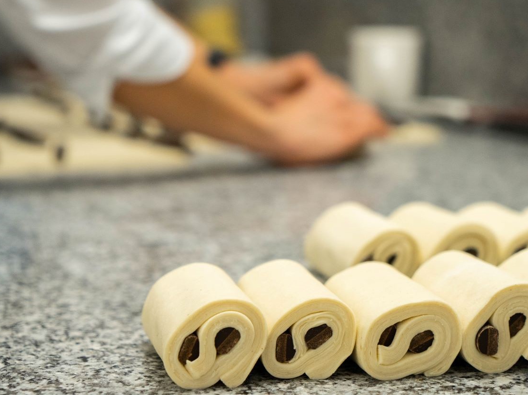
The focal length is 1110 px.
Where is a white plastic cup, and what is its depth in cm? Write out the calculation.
Pixel: (385, 62)
Edges: (379, 25), (391, 103)
Size in the image = √((391 − 379)² + (103 − 25)²) = 79 px
Real size ≈ 11.0 cm
Distance = focal length × real size / size in the image = 1110 × 11.0 / 79 = 154.6 cm
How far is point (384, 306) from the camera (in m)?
0.74
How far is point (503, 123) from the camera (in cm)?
137.5
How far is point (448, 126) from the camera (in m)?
1.46
